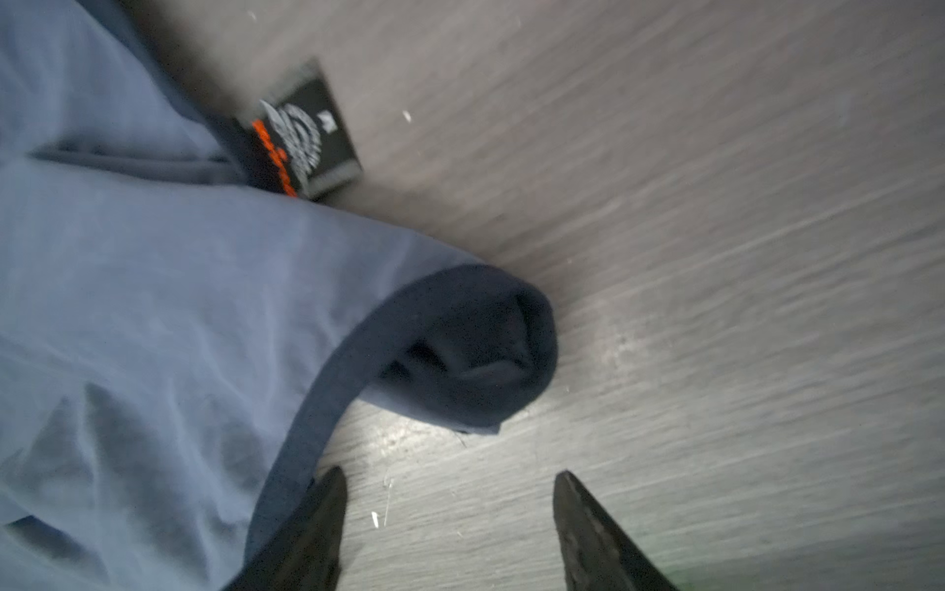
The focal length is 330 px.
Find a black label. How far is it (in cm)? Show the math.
Position in the image: (306, 139)
Edge pixels: (266, 153), (341, 116)
Apparent span = √((341 - 266)² + (153 - 116)²) = 84 px
Real span ≈ 3.4 cm
Distance = focal length × real span / apparent span = 330 × 3.4 / 84 = 13.4 cm
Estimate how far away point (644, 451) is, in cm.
12.5
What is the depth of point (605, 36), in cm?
9.9
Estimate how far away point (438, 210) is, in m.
0.123
